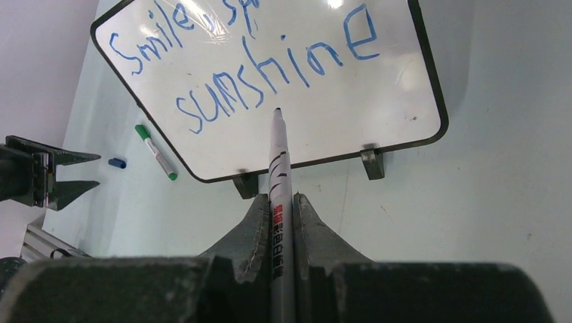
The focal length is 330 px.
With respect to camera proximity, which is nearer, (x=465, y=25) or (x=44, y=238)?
(x=465, y=25)

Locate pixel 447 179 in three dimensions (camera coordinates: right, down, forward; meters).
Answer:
(0.138, 0.015, 0.276)

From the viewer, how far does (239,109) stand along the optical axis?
31.7cm

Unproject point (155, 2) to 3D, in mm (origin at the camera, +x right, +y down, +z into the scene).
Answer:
(-112, -136, 275)

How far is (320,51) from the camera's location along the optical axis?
9.89 inches

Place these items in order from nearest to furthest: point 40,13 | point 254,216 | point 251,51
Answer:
1. point 254,216
2. point 251,51
3. point 40,13

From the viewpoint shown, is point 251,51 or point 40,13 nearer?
point 251,51

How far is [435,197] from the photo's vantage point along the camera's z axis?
27.9cm

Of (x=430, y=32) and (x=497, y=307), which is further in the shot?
(x=430, y=32)

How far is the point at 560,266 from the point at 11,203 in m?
0.927

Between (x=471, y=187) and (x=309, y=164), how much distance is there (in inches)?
5.70

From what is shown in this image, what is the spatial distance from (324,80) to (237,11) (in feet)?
0.288

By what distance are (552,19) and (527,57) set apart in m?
0.033

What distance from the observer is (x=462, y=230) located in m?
0.264

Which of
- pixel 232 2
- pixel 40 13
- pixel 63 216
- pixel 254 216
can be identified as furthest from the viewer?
pixel 40 13

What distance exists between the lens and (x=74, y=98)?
30.37 inches

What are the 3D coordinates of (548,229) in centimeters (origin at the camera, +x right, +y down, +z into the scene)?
(19.1, 4.9, 23.4)

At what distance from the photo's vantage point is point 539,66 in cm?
25.4

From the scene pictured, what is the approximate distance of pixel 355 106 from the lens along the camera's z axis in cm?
27.0

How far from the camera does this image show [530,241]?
23.8 cm

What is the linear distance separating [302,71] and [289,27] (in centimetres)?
3.6

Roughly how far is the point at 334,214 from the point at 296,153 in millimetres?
73

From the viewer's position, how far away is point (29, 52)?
697 millimetres
